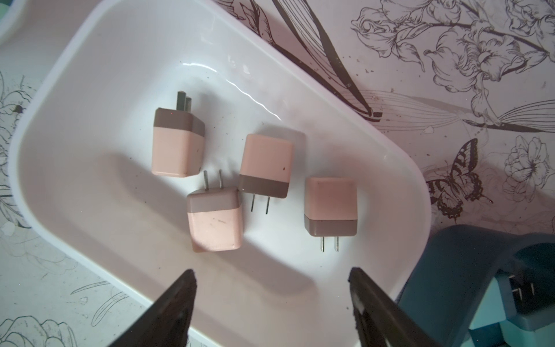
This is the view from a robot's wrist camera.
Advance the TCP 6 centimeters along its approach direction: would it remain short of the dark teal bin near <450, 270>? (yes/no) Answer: No
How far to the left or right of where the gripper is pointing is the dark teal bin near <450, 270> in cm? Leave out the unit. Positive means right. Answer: 14.1
